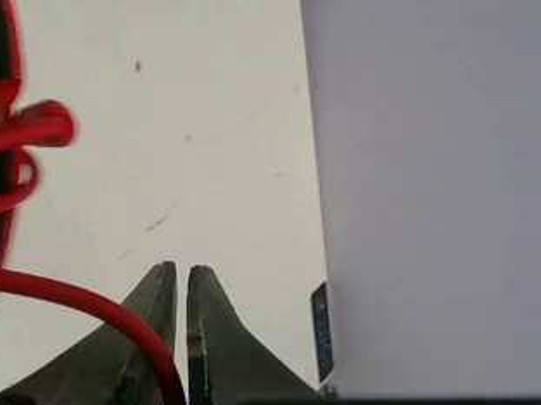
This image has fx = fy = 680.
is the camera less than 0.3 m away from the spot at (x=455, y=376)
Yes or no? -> No.
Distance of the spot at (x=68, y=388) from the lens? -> It's about 0.078 m away.
